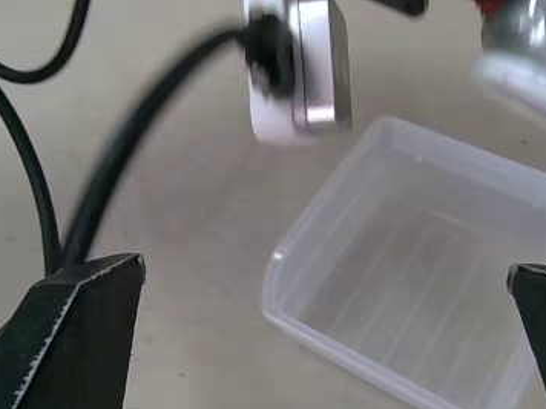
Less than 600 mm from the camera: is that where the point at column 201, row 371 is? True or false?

True.

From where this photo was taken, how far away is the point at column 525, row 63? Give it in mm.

170 mm.

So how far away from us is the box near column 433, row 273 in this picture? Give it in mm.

277 mm.

